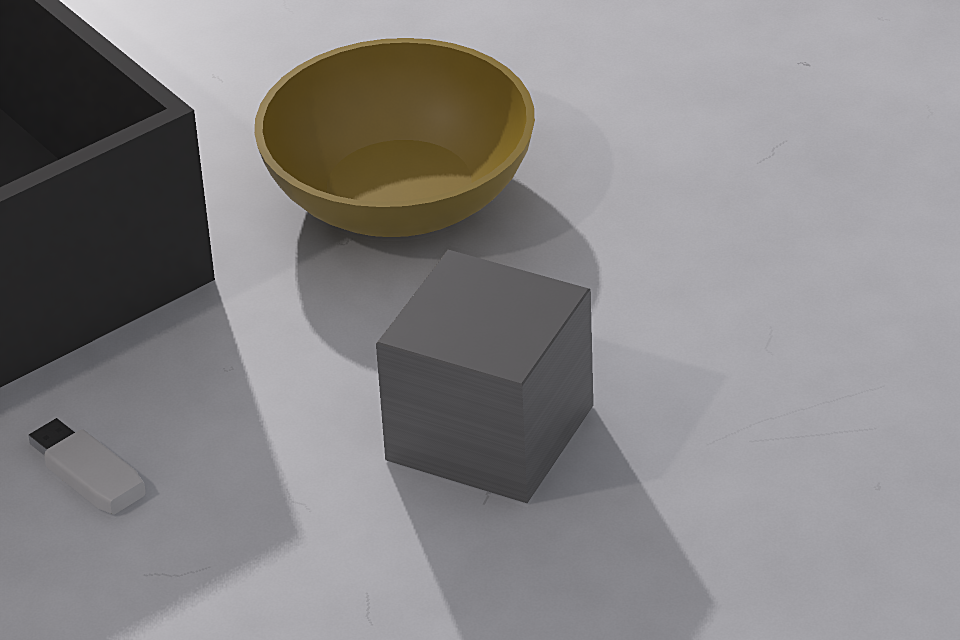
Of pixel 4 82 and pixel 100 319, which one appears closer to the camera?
pixel 100 319

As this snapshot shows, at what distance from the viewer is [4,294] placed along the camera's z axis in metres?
1.09

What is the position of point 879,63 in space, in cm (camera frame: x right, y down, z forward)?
(15.2, -9.7, 123.5)

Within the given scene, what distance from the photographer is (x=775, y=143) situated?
1.20m

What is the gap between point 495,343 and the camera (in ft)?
3.41

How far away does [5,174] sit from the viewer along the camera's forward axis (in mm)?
1199

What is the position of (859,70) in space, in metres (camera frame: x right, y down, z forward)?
(0.144, -0.095, 1.232)

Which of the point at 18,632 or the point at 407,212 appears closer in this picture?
the point at 18,632

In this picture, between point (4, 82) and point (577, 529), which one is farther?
point (4, 82)

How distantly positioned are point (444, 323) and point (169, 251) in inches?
5.09

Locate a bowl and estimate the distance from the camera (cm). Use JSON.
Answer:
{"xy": [395, 134], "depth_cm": 120.5}

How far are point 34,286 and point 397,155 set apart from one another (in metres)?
0.16

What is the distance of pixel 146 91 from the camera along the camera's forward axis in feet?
3.65

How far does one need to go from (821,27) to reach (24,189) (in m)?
0.34

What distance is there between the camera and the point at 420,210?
1.13 metres

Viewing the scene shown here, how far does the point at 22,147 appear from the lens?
1.21 m

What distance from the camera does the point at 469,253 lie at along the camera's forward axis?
3.799 ft

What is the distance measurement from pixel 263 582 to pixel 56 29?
235 millimetres
